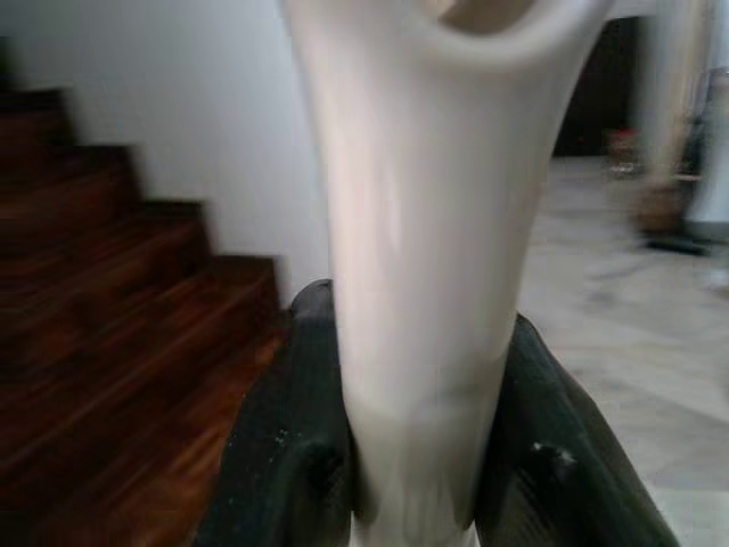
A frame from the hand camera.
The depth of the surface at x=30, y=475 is 31.8 inches.
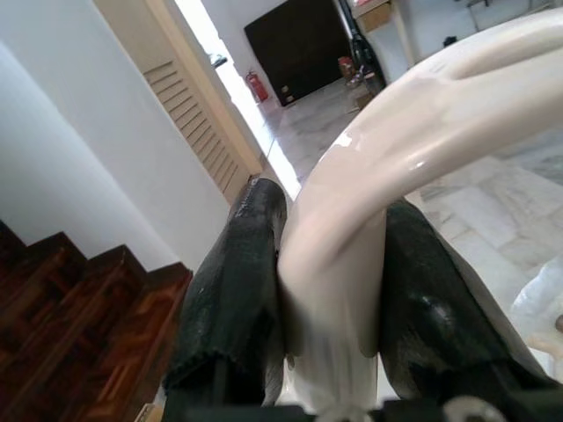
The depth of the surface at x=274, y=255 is 2.4 inches.
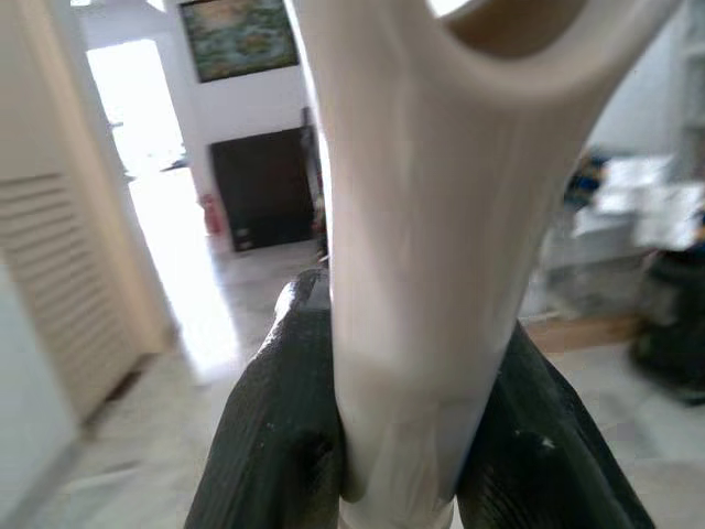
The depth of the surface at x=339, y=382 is 2.4 inches.
